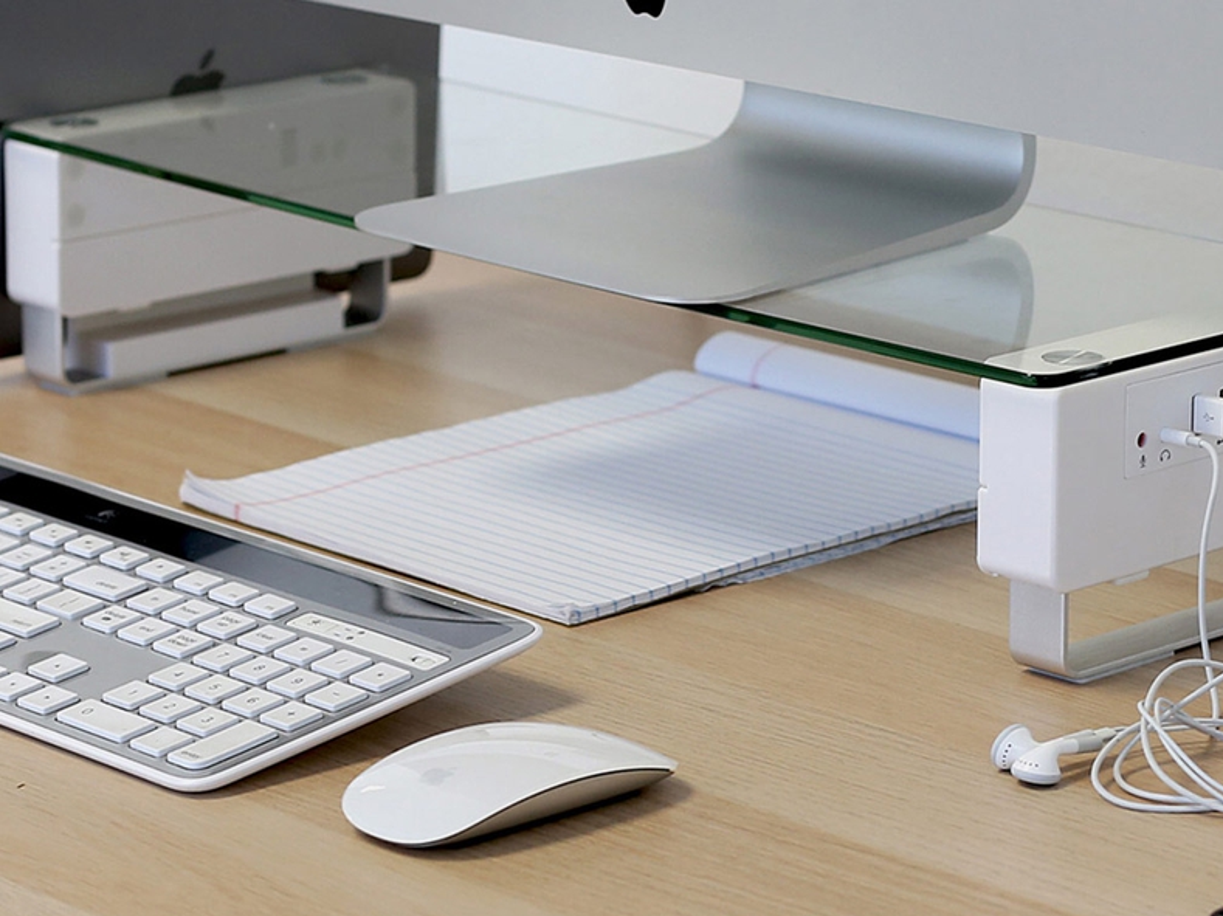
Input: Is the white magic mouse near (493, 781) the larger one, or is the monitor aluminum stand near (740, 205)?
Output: the monitor aluminum stand
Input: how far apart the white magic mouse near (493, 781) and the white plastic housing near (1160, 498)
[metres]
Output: 0.270 metres
